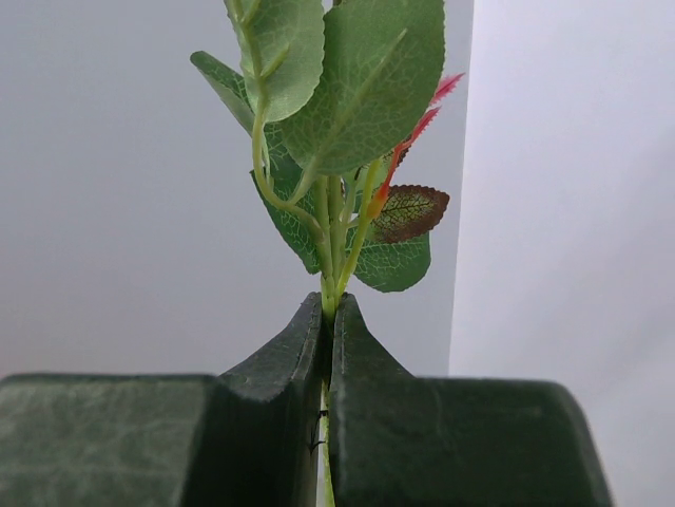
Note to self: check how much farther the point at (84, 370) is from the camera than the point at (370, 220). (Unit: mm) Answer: Subtracting the depth of the point at (370, 220) from that of the point at (84, 370) gives 383 millimeters.
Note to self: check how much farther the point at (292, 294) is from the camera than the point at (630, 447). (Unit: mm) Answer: Subtracting the depth of the point at (630, 447) from that of the point at (292, 294) gives 197 millimeters.
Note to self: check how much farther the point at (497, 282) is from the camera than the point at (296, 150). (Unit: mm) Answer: Subtracting the depth of the point at (296, 150) from that of the point at (497, 282) gives 412 millimeters.
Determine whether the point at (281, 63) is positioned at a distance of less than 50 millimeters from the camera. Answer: no
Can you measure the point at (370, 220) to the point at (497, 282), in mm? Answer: Taking depth into account, the point at (370, 220) and the point at (497, 282) are 430 millimeters apart.
